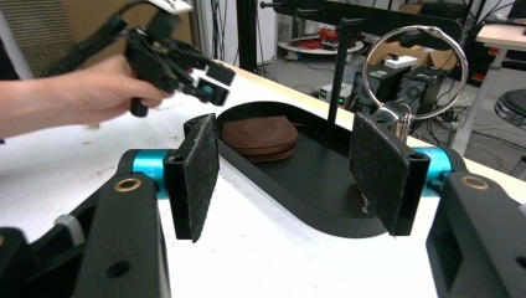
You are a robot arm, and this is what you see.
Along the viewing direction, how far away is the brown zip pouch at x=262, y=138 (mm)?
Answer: roughly 371 mm
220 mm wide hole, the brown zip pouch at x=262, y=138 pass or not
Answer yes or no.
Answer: yes
